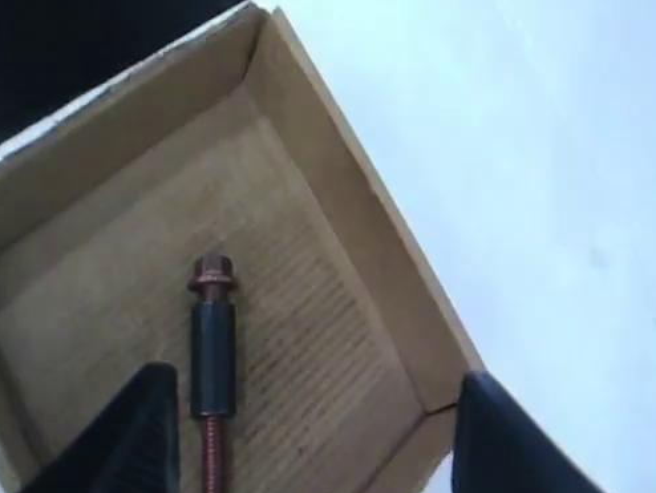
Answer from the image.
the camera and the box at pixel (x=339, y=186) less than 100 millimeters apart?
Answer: Nope.
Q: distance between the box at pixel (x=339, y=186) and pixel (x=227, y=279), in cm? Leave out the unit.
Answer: 5.2
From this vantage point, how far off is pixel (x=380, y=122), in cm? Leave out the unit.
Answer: 27.1
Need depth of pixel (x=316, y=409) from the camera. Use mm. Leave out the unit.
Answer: 239
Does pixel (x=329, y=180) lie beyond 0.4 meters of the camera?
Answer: Nope.
